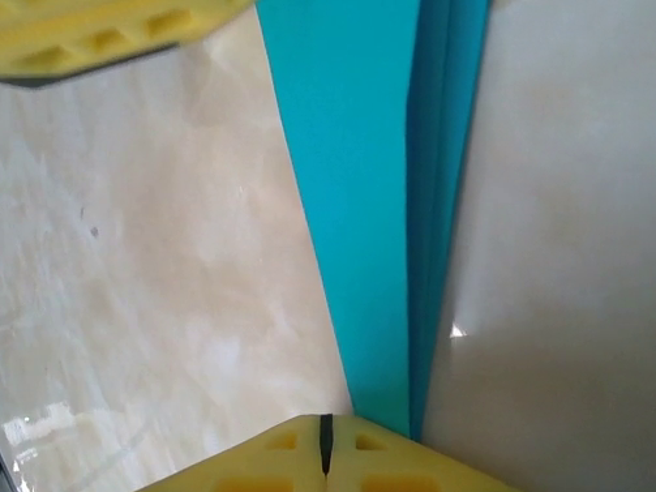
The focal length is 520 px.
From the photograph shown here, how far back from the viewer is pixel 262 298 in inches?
4.24

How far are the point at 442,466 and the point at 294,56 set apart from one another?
7.1 cm

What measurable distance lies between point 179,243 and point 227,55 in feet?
0.154

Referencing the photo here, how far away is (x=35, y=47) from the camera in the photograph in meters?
0.085

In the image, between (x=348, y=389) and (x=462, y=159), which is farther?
(x=348, y=389)

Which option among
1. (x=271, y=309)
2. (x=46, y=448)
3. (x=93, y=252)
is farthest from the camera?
(x=46, y=448)

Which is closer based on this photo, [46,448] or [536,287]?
[536,287]

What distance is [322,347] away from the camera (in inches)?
3.84

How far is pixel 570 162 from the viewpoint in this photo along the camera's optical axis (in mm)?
64

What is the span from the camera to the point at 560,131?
6.4cm

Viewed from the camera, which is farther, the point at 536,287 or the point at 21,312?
the point at 21,312

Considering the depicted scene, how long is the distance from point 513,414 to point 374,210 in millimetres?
36

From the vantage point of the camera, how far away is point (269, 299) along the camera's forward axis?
0.348 ft

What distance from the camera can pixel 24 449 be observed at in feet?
0.788

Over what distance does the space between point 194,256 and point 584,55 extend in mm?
92

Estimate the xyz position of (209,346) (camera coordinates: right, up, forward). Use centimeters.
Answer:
(-2.9, -2.4, 12.3)

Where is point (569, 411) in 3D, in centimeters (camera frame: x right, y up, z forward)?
(3.2, -2.2, 6.8)

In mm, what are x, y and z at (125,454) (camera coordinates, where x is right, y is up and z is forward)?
(-65, -67, 164)

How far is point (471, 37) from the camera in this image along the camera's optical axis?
0.069m

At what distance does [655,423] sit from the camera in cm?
6.1

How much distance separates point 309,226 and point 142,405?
0.093 metres

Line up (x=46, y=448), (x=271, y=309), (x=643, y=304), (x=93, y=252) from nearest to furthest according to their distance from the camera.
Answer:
(x=643, y=304)
(x=271, y=309)
(x=93, y=252)
(x=46, y=448)
